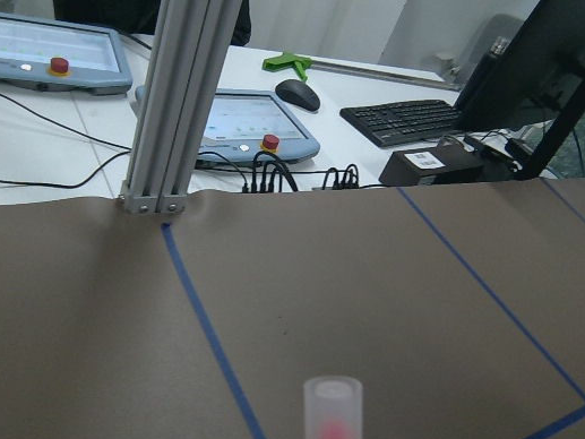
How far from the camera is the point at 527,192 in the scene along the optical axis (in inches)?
38.91

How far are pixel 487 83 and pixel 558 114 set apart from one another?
0.924ft

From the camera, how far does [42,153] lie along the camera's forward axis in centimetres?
77.1

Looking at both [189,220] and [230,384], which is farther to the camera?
[189,220]

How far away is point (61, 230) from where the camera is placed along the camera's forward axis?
52.3 cm

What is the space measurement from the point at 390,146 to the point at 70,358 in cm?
90.3

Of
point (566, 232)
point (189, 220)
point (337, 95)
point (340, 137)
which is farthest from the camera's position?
point (337, 95)

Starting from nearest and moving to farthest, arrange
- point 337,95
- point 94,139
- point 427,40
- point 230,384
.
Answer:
point 230,384
point 94,139
point 337,95
point 427,40

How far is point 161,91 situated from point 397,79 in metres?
1.180

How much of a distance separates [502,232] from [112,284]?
61.0cm

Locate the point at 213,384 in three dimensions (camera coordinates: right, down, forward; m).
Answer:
(-0.068, 0.141, 0.448)

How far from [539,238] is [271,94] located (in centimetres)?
58.8

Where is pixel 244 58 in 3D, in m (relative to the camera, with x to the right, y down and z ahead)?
(-0.116, -0.394, 1.291)

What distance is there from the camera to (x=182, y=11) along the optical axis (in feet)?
1.461

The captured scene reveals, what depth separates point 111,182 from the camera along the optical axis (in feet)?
2.533

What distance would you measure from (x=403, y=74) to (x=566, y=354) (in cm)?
112.0

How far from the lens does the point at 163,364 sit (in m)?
0.446

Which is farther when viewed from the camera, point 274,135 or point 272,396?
point 274,135

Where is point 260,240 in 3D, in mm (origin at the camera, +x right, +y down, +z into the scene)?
(-37, 25, 616)

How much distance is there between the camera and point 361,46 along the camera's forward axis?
2.411 m

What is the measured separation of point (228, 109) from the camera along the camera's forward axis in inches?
39.33

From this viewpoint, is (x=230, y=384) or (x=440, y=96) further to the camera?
(x=440, y=96)

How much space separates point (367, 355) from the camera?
1.751 feet
